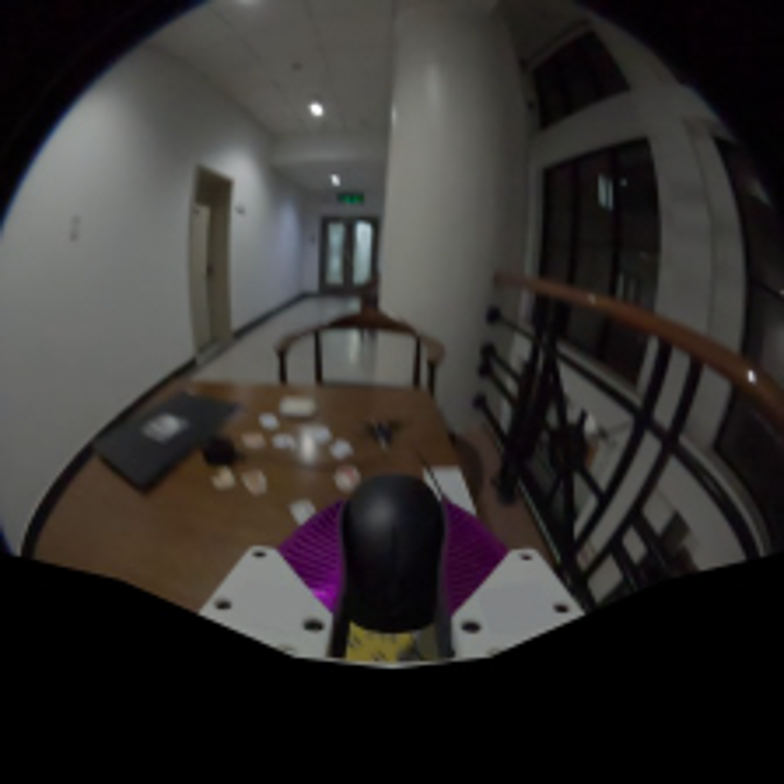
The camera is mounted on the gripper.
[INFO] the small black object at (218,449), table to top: 33 mm
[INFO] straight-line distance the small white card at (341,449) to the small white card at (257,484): 160 mm
